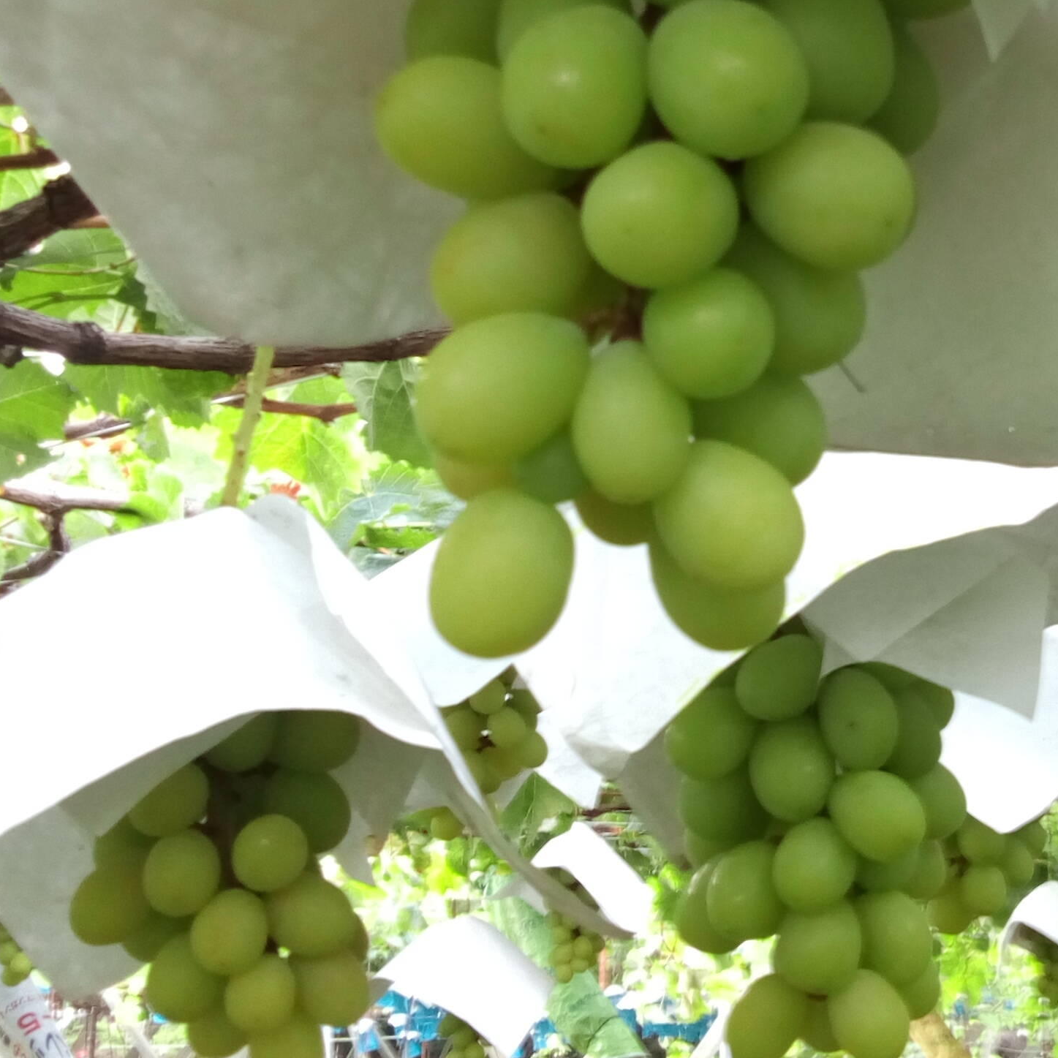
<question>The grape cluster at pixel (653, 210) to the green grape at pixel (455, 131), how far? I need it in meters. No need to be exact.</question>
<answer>About 0.06 m.</answer>
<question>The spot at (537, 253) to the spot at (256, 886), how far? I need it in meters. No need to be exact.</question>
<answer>About 0.53 m.</answer>
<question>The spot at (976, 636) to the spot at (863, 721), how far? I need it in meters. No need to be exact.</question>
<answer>About 0.05 m.</answer>
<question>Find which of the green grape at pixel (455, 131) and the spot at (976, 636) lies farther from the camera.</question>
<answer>The spot at (976, 636).</answer>
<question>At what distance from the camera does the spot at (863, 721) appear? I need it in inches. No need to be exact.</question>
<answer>About 41 in.</answer>
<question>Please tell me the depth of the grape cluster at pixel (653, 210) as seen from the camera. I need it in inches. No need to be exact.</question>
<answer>About 23 in.</answer>
